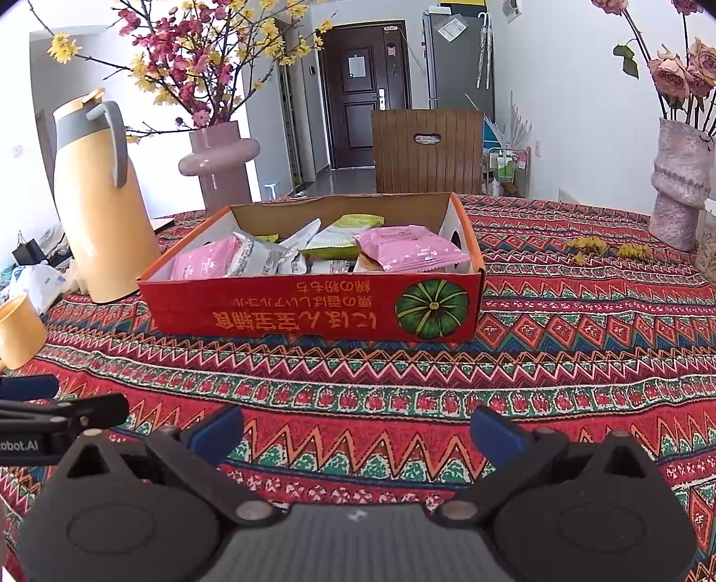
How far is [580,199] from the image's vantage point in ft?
3.797

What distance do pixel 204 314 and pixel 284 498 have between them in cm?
19.2

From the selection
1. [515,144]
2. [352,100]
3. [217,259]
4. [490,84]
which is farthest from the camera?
[352,100]

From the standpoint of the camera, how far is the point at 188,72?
1.278 feet

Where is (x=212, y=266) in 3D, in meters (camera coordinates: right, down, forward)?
(-0.138, -0.026, 0.312)

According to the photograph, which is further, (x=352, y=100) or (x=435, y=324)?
(x=352, y=100)

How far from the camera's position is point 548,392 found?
0.745 feet

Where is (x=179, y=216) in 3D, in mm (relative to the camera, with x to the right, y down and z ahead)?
(-436, -191, 767)

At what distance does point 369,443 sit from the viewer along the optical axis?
20.9cm

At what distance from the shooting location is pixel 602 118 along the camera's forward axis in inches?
34.46

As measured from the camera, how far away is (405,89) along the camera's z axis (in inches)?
159.04

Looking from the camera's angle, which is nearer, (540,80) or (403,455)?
(403,455)

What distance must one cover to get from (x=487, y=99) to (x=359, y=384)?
3.035 m

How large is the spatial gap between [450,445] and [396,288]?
0.394 feet

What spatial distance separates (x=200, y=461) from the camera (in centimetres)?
6.6

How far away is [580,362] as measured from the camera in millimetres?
248

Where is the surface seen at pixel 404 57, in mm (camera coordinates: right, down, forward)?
(599, -3079, 3796)

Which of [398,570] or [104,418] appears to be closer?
[398,570]

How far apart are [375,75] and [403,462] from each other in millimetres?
4825

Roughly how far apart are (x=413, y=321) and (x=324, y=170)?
174.19 inches

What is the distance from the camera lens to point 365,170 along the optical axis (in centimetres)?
436.1

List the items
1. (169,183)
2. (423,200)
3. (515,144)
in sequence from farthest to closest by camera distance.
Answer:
1. (169,183)
2. (515,144)
3. (423,200)

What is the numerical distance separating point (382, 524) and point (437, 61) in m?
3.168
